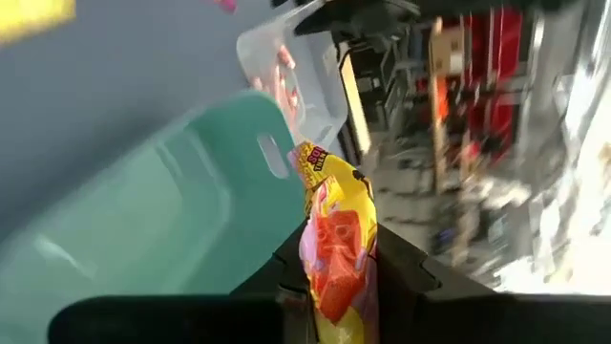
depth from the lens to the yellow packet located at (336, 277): 0.07 m
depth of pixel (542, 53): 3.54 m
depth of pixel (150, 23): 0.31 m
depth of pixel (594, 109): 3.60 m
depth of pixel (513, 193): 3.22 m
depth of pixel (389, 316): 0.07 m
